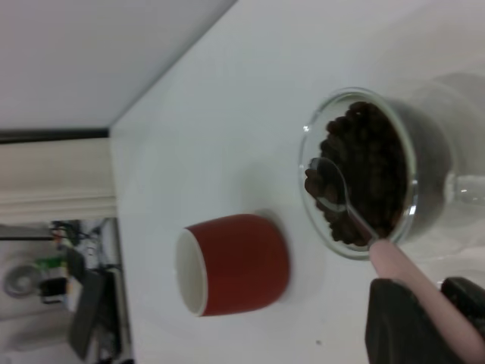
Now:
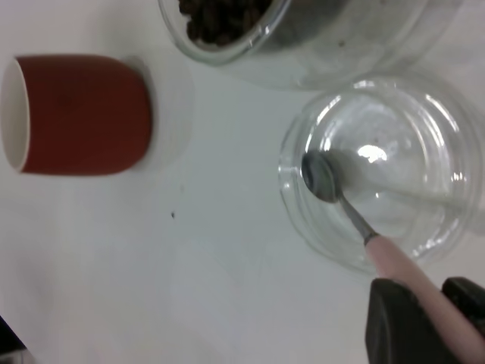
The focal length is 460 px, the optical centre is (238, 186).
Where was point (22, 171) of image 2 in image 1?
[201, 315]
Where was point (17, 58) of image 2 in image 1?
[188, 228]
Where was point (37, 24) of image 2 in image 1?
[182, 180]
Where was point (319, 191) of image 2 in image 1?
hidden
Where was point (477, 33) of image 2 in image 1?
out of view
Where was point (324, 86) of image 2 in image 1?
[436, 245]
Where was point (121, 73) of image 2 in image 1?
[262, 228]
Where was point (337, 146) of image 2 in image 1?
hidden
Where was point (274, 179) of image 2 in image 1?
hidden
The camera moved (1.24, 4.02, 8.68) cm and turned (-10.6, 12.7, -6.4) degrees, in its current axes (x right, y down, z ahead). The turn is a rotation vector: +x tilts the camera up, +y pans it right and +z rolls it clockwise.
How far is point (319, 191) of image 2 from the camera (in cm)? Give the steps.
Match in image 1: hidden, so can't triangulate
Estimated depth ≈ 22.5 cm
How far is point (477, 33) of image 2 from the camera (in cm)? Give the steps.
Match in image 1: out of view, so can't triangulate
Estimated depth ≈ 17.4 cm
